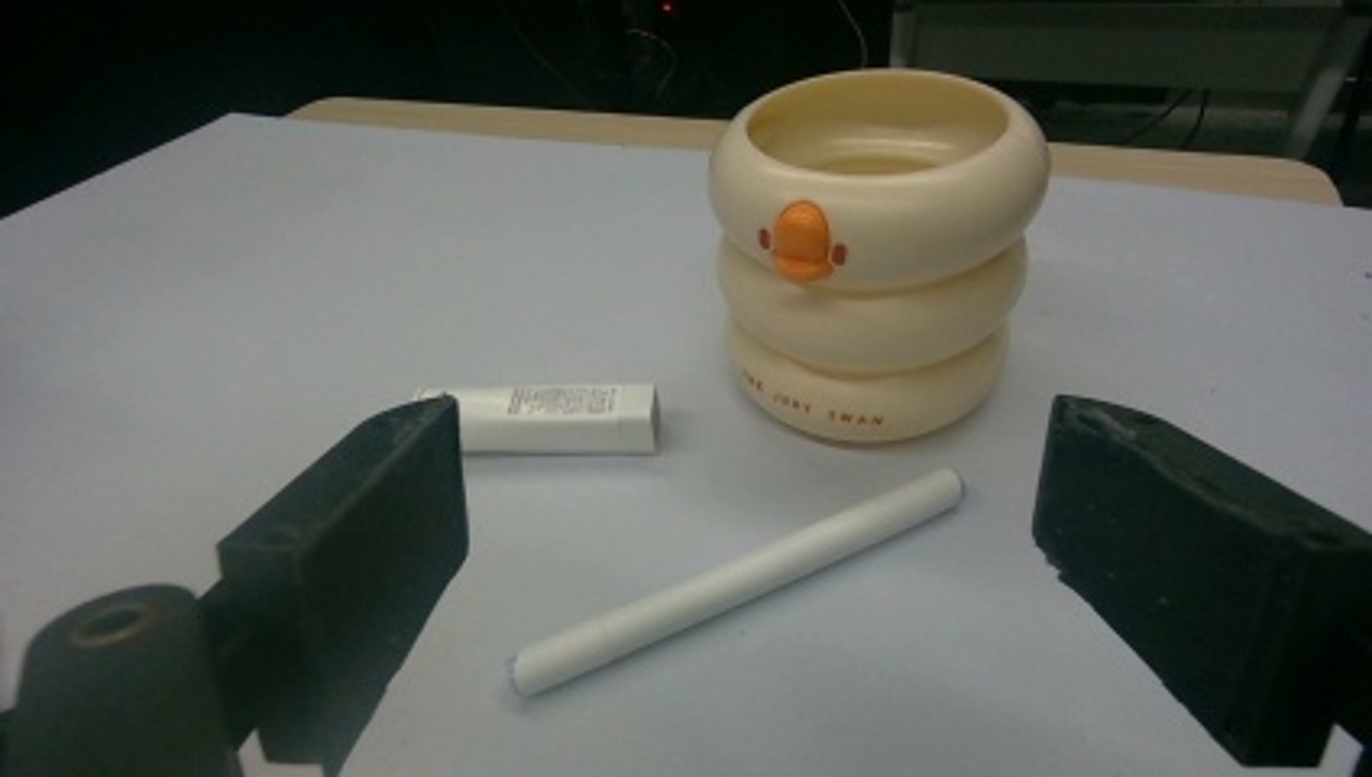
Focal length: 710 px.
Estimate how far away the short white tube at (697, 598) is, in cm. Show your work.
True size ≈ 14.3 cm
Edges: (513, 678), (962, 485)
Size in pixels = √((962 - 513)² + (678 - 485)²) = 489 px
Depth = focal length · true size / size in pixels = 710 · 14.3 / 489 = 20.8 cm
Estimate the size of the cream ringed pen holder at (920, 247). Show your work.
True size ≈ 12.7 cm
Edges: (878, 72), (878, 441)
Size in pixels = 441 - 72 = 369 px
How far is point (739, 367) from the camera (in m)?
0.254
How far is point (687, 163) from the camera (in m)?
0.434
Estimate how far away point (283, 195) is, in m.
0.474
